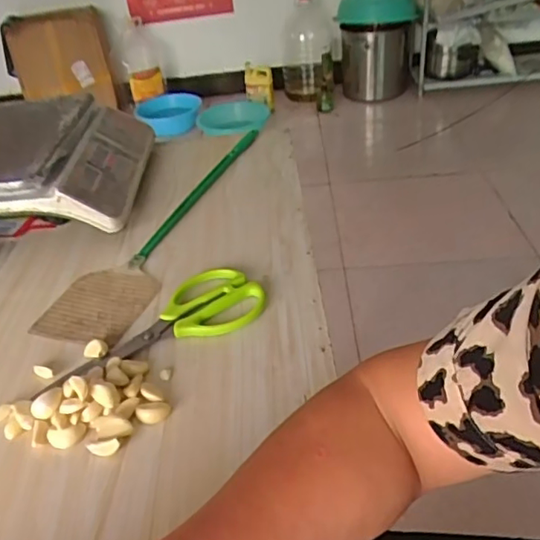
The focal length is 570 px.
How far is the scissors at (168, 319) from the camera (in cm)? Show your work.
Edges: (35, 394), (253, 320)
Real size across the view: about 22.7 cm
Apparent size = sqrt((253 - 35)^2 + (394 - 320)^2) = 230 px
Depth = focal length * real size / apparent size = 570 * 22.7 / 230 = 56.3 cm
